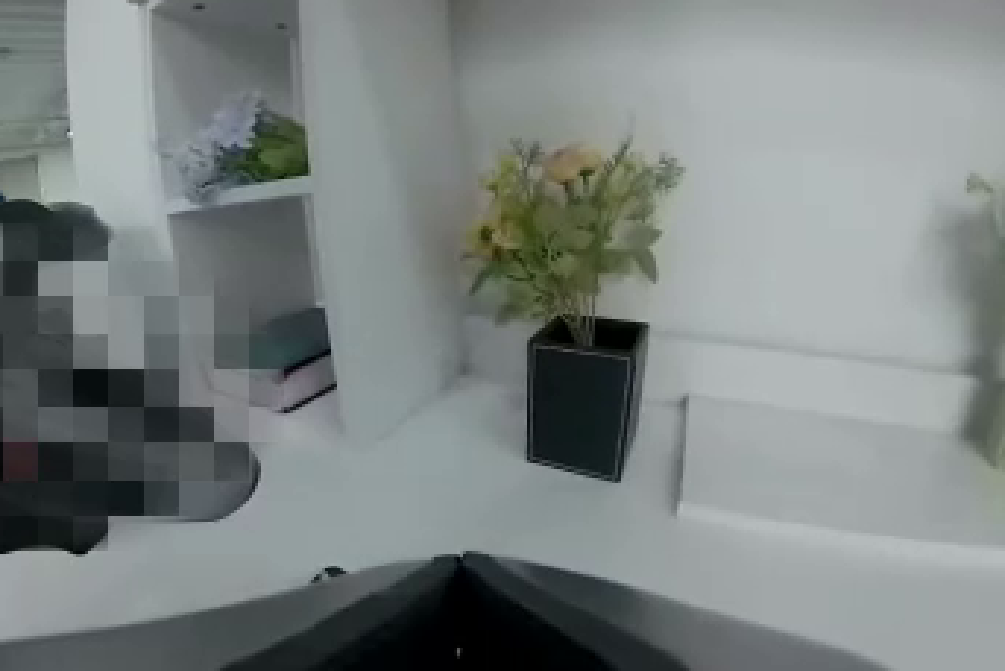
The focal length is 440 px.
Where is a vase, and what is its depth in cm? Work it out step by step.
Location: (581, 391)
Endpoints: (528, 399), (640, 399)
Size in pixels = 640 − 528 = 112 px
Actual size ≈ 9.1 cm
Depth = focal length × actual size ÷ size in pixels = 440 × 9.1 ÷ 112 = 35.8 cm
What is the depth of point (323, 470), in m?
0.39
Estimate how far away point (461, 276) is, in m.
0.56
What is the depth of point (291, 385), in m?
0.47
